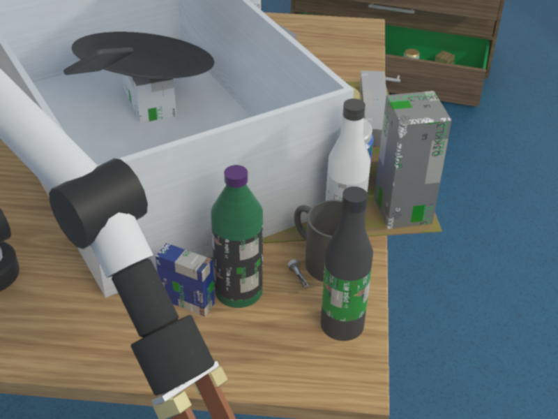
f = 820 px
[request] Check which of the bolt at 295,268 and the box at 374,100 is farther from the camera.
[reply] The box.
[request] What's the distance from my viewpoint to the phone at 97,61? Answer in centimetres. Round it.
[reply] 122 cm.
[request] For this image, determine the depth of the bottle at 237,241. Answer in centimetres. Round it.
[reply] 106 cm.
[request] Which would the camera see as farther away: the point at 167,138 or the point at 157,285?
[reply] The point at 167,138.
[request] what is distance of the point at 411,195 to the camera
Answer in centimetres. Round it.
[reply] 123 cm.
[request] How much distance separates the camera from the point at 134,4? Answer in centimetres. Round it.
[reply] 158 cm.
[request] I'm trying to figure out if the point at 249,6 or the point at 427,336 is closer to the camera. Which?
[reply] The point at 249,6.
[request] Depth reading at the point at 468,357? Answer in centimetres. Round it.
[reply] 205 cm.
